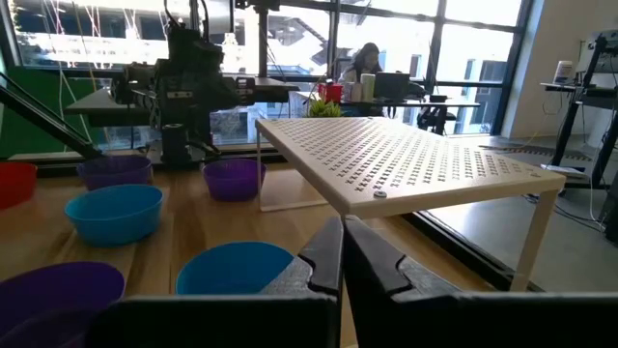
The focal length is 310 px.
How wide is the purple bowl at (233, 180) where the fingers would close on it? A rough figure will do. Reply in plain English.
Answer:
Measured across, the purple bowl at (233, 180) comes to 4 in.
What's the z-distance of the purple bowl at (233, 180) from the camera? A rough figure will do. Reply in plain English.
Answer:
Seen from the camera, the purple bowl at (233, 180) lies at a depth of 21 in.
